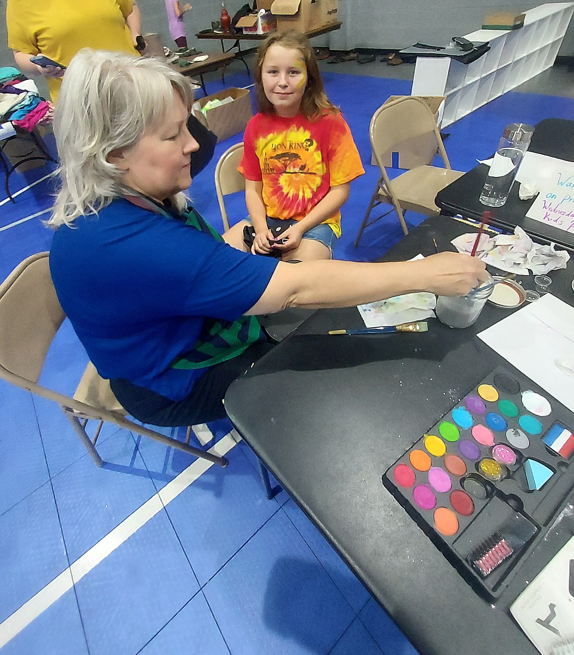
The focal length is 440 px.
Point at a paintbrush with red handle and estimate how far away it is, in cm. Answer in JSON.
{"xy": [481, 230], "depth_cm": 75.1}
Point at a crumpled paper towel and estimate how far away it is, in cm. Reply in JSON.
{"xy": [514, 253], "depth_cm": 85.9}
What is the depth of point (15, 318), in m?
0.856
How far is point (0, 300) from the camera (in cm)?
82.1
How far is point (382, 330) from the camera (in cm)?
75.2
